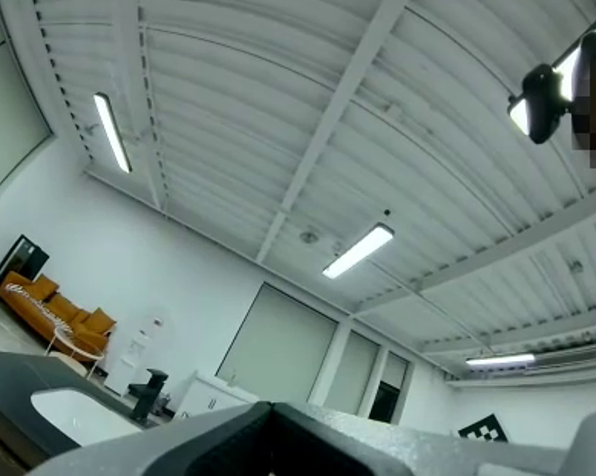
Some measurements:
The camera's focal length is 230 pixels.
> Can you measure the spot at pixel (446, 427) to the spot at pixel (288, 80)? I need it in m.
6.705 metres
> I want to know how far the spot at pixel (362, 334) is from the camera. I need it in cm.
419.9 centimetres
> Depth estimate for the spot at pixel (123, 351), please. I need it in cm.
234.8 centimetres
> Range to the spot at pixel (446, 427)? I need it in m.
3.717 metres
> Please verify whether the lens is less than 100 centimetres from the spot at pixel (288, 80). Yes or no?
no
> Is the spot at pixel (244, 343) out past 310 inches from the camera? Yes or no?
no
